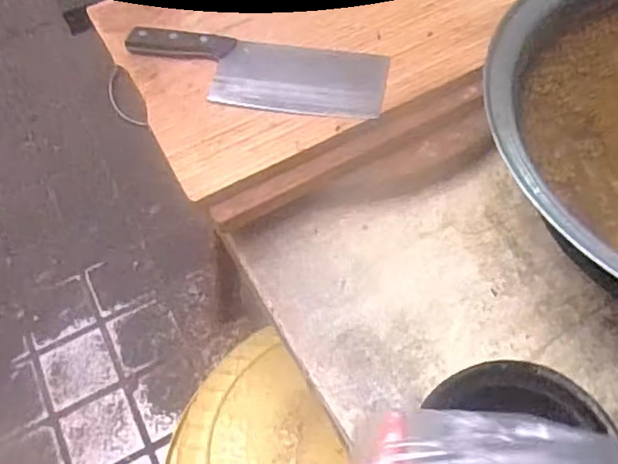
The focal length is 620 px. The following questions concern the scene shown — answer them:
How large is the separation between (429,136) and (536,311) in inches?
8.62

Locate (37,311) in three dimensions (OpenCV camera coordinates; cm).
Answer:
(-65.5, 19.3, 150.4)

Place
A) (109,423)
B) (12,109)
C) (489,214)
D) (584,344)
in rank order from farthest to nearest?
(12,109) → (109,423) → (489,214) → (584,344)

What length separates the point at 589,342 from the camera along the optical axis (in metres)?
0.602

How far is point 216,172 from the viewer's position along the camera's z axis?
0.642 metres

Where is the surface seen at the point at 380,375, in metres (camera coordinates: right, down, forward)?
(0.070, 0.139, 0.603)

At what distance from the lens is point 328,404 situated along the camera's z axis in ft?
1.955

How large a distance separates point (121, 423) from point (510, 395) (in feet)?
3.503

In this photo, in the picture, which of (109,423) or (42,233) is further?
(42,233)

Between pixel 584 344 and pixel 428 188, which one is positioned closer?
pixel 584 344

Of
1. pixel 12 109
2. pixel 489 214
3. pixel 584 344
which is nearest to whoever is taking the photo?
pixel 584 344

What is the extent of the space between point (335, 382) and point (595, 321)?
263 millimetres

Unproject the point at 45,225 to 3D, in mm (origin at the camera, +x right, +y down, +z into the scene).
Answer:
(-676, -17, 1598)

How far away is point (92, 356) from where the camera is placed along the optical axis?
1.435 meters

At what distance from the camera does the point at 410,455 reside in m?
0.378

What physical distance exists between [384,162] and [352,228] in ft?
0.277

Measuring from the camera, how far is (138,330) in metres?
1.464

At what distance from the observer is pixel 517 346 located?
60.6 centimetres

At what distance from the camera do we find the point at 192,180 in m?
0.635

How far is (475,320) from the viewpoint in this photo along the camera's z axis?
622 millimetres

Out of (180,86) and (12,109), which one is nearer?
(180,86)

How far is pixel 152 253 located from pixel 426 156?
1.007m

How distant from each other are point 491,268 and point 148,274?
105.0cm
